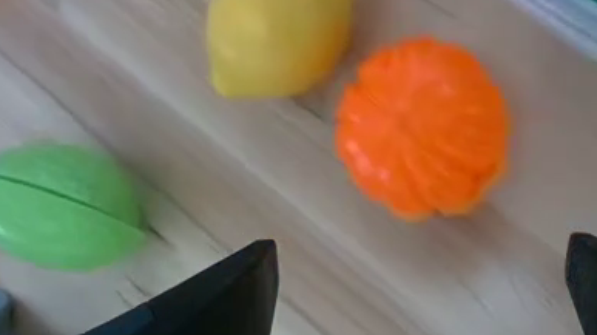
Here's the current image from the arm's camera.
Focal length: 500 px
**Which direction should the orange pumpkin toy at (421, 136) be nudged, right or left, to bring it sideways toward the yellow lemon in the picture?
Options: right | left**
left

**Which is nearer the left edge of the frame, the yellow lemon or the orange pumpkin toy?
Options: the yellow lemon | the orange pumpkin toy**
the yellow lemon

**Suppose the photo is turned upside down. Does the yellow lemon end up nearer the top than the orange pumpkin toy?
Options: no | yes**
no

